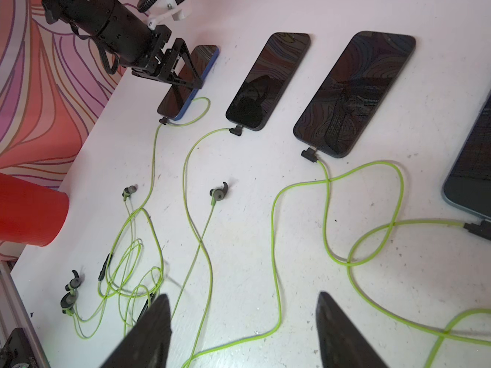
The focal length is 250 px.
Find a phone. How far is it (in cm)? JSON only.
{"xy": [339, 112], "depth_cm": 28.4}
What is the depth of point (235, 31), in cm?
46.0
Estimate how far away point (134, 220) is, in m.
0.391
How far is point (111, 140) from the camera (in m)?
0.526
